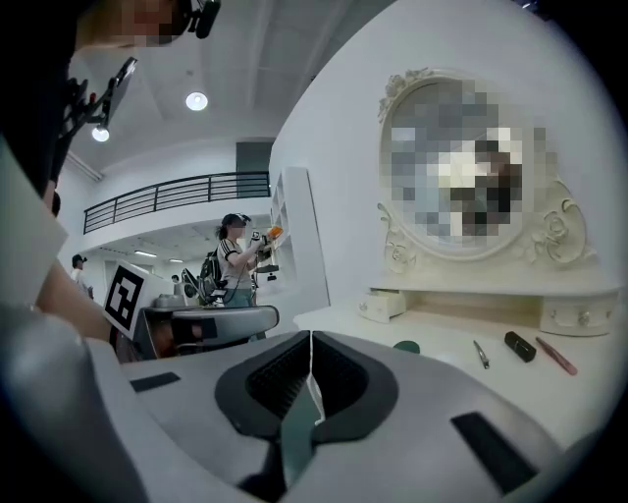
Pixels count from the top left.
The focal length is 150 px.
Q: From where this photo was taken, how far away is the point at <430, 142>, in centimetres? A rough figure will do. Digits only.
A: 37
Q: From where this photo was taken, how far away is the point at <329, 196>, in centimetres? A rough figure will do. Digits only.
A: 102
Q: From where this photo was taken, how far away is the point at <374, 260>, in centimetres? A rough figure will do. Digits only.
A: 73
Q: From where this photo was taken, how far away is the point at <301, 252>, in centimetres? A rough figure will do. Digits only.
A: 121
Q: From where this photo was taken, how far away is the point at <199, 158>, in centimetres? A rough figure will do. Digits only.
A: 293
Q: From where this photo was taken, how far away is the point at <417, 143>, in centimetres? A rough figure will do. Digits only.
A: 41
